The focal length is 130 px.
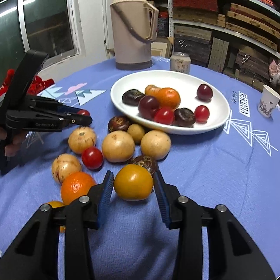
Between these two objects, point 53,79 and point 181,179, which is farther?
point 53,79

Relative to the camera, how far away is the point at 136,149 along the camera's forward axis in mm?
199

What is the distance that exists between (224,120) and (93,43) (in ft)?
5.095

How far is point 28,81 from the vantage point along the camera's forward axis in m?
0.106

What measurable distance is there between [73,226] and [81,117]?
179mm

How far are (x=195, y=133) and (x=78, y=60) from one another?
4.819ft

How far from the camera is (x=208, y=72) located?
46.3 cm

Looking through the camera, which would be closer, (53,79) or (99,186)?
(99,186)

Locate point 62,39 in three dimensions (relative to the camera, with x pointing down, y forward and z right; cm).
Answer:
(-110.2, 93.4, -82.0)

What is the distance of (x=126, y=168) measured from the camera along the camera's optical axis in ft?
0.390

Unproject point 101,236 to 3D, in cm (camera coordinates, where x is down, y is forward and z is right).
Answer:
(10.7, 11.3, -4.1)

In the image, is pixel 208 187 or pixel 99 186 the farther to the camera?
pixel 208 187

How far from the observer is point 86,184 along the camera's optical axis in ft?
0.398

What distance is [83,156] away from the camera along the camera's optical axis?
163 millimetres

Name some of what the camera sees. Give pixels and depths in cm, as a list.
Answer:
- yellow-orange fruit (133, 184): 10.8 cm

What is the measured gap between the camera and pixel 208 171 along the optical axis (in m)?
0.167

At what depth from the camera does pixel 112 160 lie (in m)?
0.170

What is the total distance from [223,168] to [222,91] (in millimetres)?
299
